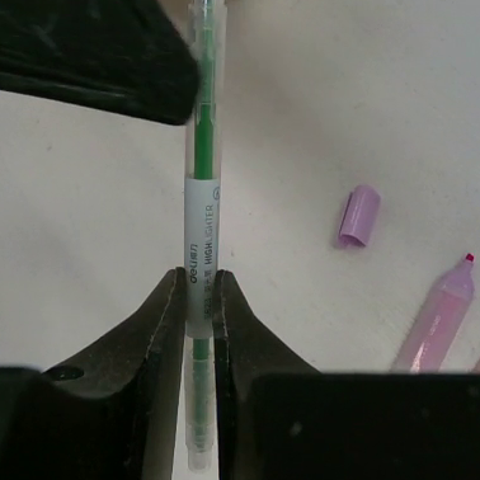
(1) depth check: the purple cap at (365, 200) vs the green pen at (206, 10), which is farther
Solution: The purple cap.
(2) Planning a pinch grasp on the purple cap at (365, 200): how wide is it? A rough figure will do.
Solution: 2 cm.
(3) Where along the depth axis is the purple highlighter at (427, 346), counting from the camera? A rough figure will do.
Solution: 31 cm.
(4) How far would I have to move to get from the purple cap at (365, 200) to the purple highlighter at (427, 346) in a straight line? A rough figure will do.
Solution: 10 cm.
